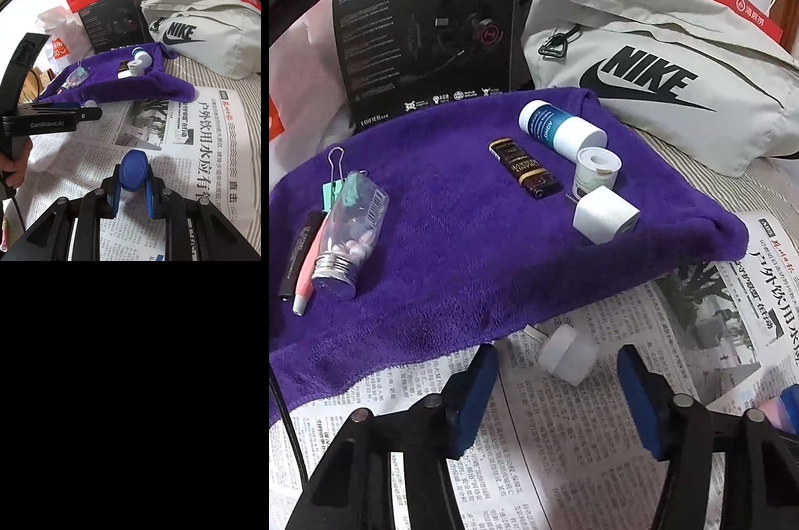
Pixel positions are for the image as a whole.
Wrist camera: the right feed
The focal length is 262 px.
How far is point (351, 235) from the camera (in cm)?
11.8
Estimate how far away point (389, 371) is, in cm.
11.0
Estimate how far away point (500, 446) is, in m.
0.101
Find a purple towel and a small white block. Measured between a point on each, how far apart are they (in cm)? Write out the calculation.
Purple towel: pixel (455, 243), depth ≈ 14.8 cm
Small white block: pixel (568, 356), depth ≈ 10.9 cm
Difference in the image plane ≈ 8.6 cm
Depth difference = 14.8 - 10.9 = 3.9 cm
Total distance = √(difference in the image plane² + depth difference²) = √(8.6² + 3.9²) = 9.4 cm
